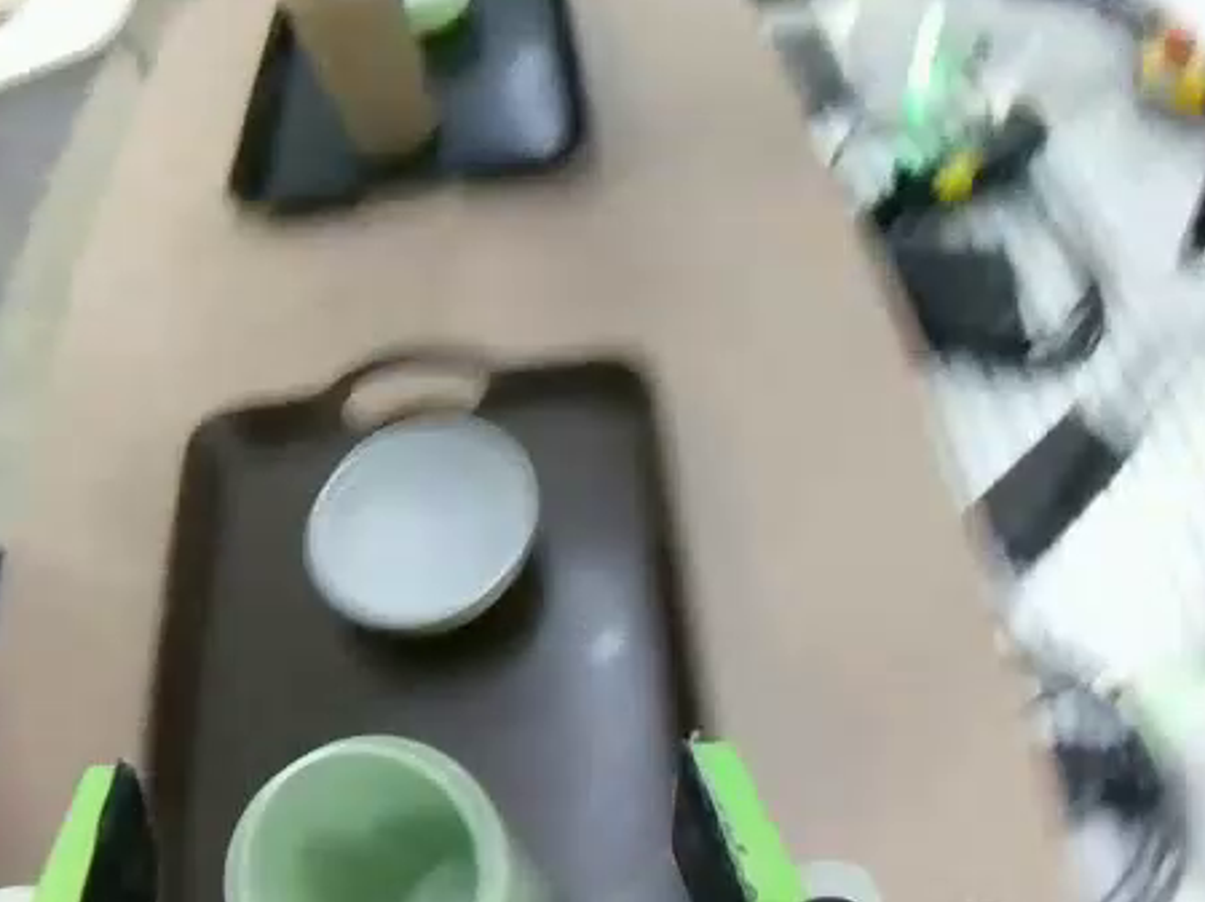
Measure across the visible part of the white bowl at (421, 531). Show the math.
True size ≈ 11.8 cm
Edge pixels: (309, 524), (536, 524)
Apparent size = 536 − 309 = 227 px
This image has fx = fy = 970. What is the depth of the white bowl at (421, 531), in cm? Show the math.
Depth = focal length × true size ÷ apparent size = 970 × 11.8 ÷ 227 = 50.4 cm
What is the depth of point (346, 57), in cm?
63.2
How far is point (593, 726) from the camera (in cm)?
46.3
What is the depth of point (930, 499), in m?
0.489
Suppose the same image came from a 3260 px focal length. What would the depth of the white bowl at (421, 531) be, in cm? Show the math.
Depth = focal length × true size ÷ apparent size = 3260 × 11.8 ÷ 227 = 169.5 cm
